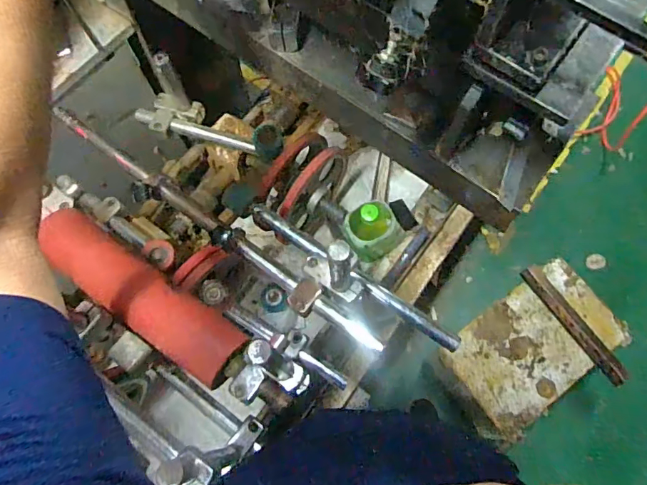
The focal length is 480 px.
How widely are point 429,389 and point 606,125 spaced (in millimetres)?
1229

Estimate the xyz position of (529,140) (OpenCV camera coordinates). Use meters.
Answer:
(0.221, -0.109, 0.499)

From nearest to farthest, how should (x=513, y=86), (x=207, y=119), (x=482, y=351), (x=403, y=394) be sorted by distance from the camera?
1. (x=513, y=86)
2. (x=207, y=119)
3. (x=482, y=351)
4. (x=403, y=394)

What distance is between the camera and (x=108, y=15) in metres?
0.80

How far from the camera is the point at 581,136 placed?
1816 millimetres

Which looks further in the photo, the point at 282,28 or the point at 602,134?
the point at 602,134

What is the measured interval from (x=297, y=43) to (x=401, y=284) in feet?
1.95

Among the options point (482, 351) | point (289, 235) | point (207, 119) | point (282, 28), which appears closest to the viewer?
point (282, 28)

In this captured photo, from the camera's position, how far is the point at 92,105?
86.4 cm

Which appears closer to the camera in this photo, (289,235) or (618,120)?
(289,235)

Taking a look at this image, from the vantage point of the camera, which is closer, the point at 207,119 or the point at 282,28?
the point at 282,28

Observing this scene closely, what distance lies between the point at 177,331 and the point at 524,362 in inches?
40.64

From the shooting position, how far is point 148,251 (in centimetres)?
74.9

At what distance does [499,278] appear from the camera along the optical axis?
1.67 meters

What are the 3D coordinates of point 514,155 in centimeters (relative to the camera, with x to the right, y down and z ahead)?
(20.2, -9.2, 49.2)

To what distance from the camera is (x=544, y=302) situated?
4.441 feet

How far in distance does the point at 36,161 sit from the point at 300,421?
2.200 ft

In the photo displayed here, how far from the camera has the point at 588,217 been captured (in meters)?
1.71

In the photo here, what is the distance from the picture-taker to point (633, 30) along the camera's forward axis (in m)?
0.28

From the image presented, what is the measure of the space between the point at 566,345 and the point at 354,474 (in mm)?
773

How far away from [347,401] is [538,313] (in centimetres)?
68.2

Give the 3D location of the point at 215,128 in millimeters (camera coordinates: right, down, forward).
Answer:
(-201, -214, 904)

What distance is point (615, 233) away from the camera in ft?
5.51
